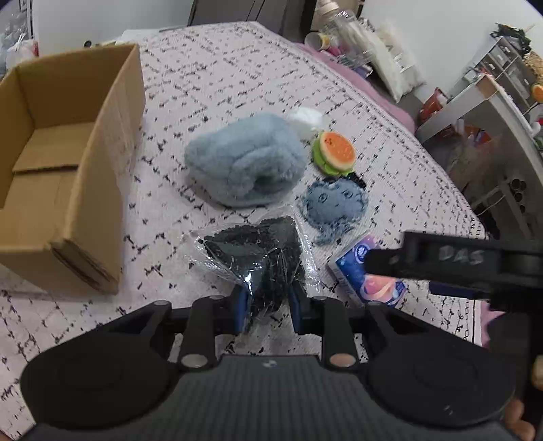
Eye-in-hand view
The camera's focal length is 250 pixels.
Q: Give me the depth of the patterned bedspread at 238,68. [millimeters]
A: 329
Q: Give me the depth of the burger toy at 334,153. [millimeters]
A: 267
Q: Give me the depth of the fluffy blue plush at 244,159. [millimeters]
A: 171
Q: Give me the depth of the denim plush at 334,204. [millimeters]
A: 224
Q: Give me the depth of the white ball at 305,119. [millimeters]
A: 280
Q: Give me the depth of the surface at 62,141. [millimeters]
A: 186
